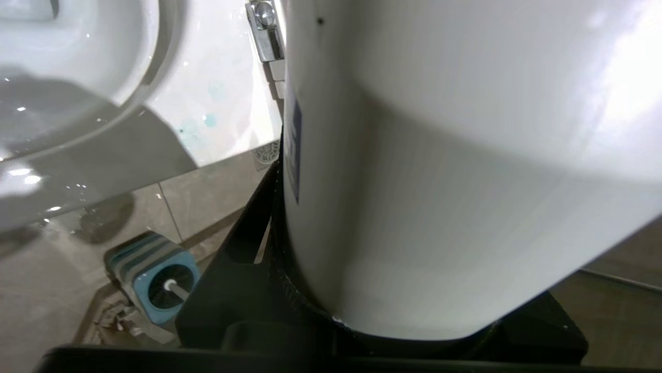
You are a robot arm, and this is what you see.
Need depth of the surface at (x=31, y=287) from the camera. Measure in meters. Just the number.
0.58

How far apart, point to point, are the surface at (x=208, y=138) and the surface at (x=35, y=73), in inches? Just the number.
8

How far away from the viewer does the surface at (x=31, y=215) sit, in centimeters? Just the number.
26

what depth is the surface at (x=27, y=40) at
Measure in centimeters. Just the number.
36

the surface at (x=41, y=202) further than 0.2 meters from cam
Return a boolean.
True

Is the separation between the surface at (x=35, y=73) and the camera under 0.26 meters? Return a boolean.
False

